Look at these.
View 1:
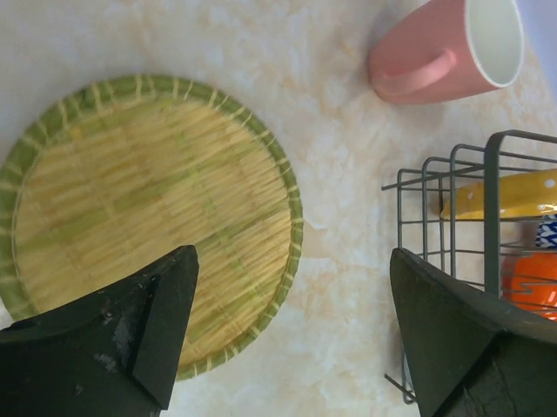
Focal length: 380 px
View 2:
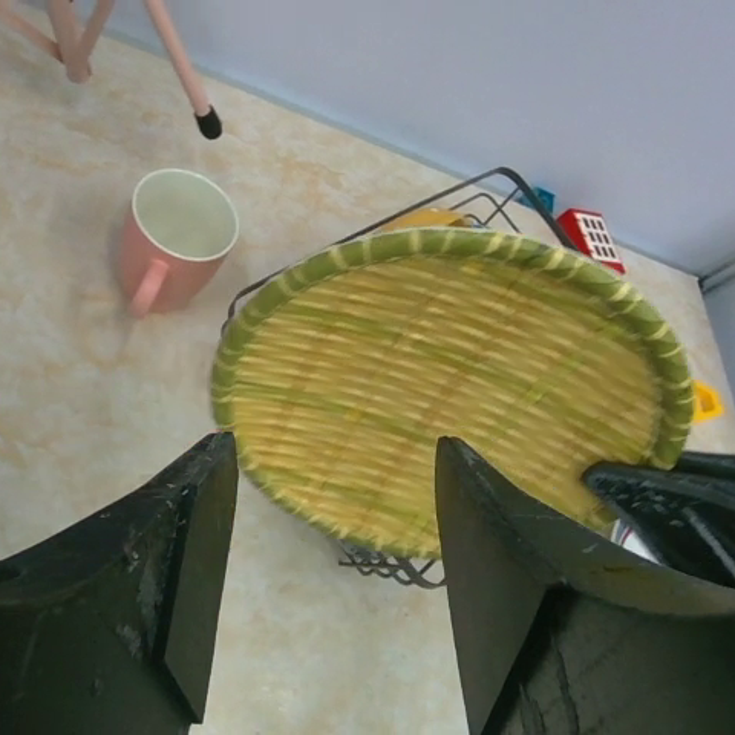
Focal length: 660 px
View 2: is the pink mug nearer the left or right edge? Left.
